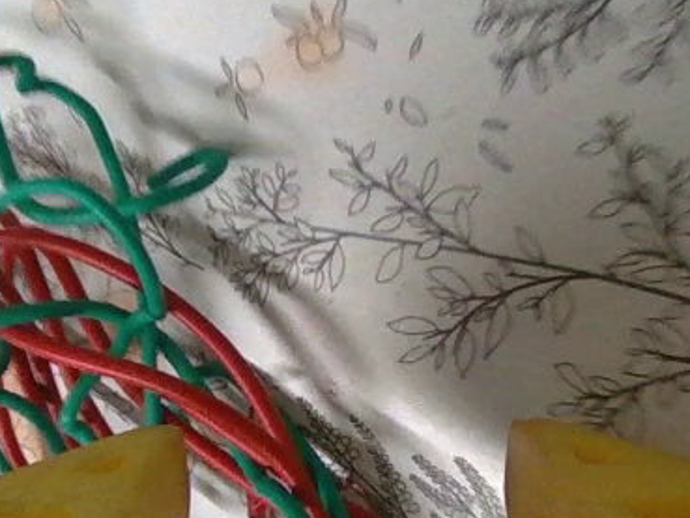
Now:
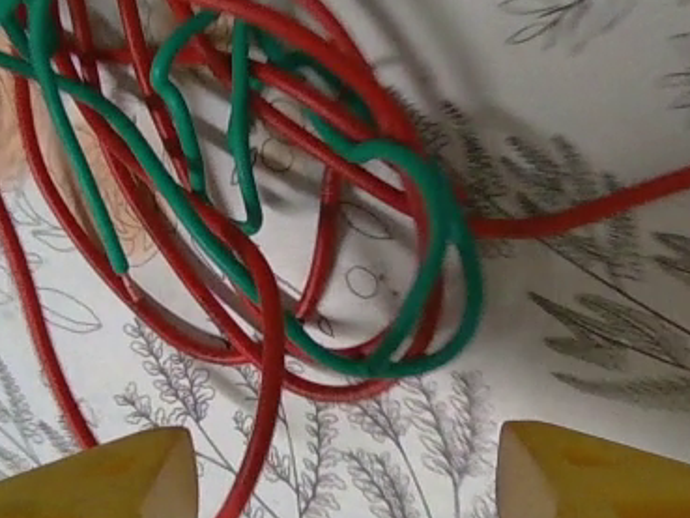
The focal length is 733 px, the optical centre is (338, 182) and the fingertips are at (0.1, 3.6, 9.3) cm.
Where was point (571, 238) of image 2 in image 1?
out of view
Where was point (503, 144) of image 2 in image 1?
[411, 462]
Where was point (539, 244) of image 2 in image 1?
out of view
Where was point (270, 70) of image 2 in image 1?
[182, 392]
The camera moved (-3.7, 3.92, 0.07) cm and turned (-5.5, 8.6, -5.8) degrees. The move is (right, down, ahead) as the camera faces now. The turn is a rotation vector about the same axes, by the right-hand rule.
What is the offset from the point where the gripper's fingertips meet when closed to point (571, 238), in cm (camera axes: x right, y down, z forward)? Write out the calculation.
In image 1: out of view, so can't triangulate
Depth by eye: about 11.7 cm
Right of the camera = (x - centre x) * depth / focal length = (571 - 338) * 11.7 / 733 = 3.7 cm
Down from the camera = (y - centre y) * depth / focal length = (238 - 182) * 11.7 / 733 = 0.9 cm
Offset = (right, down, depth) - fingertips = (3.7, 0.9, 11.7) - (0.1, 3.6, 9.3) = (3.6, -2.7, 2.4) cm
Would the fingertips close on that exact spot? no
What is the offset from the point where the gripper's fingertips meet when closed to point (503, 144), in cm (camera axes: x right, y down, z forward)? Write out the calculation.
In image 1: (411, 462)
Lens distortion: small
Corrected for the turn = (411, 462) rotated by (5.5, -8.6, 5.8) degrees = (276, 384)
Shift in y = 384 - 144 = 240 px
Pixels from centre = 384 - 182 = 202 px
Depth = (focal length * move down - pixels from centre * move ahead) / shift = (733 * 3.92 - 202 * 0.07) / 240 = (2873.36 - 14.14) / 240 = 2859.22 / 240 = 11.9 cm
Right of the camera = (x - centre x) * depth / focal length = (503 - 338) * 11.9 / 733 = 2.7 cm
Down from the camera = (y - centre y) * depth / focal length = (144 - 182) * 11.9 / 733 = -0.6 cm
Offset = (right, down, depth) - fingertips = (2.7, -0.6, 11.9) - (0.1, 3.6, 9.3) = (2.6, -4.2, 2.6) cm
Would the fingertips close on that exact spot? no
